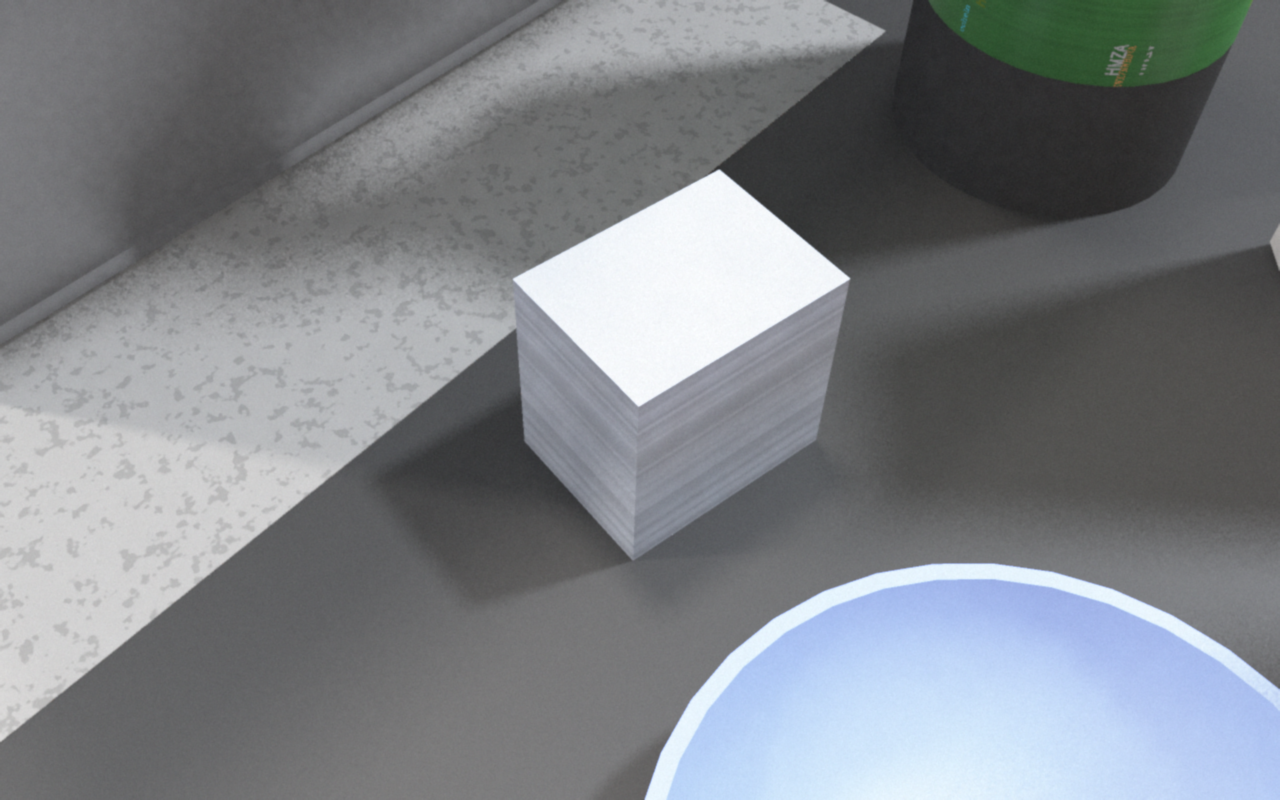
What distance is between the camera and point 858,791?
22.8 cm

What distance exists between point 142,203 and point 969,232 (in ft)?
0.630

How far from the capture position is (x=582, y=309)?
0.779 ft

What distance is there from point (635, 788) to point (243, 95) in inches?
6.54

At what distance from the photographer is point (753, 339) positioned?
0.235 m

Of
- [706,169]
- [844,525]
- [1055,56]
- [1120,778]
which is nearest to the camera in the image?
[1120,778]

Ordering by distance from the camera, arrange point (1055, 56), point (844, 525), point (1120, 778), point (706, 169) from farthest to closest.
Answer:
1. point (706, 169)
2. point (1055, 56)
3. point (844, 525)
4. point (1120, 778)

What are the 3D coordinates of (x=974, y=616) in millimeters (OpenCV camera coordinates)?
(58, 38, 229)

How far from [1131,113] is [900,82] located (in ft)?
0.204

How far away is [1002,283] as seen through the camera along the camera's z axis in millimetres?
313

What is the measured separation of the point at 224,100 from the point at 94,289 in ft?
0.192

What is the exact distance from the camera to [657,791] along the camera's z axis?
201 mm

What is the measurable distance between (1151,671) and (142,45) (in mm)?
209

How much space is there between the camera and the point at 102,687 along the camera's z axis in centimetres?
24.3

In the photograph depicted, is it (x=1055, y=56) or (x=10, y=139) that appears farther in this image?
(x=1055, y=56)

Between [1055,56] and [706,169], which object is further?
[706,169]

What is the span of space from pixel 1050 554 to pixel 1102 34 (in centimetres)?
11.3

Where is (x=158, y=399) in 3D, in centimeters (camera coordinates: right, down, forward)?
(-10.3, 0.0, 28.5)

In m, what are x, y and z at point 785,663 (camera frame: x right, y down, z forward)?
(0.024, 0.044, 0.221)

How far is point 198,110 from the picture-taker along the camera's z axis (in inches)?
10.84

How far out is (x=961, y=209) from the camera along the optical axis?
1.076 feet

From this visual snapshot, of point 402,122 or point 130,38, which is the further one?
point 402,122

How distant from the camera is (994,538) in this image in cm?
26.8
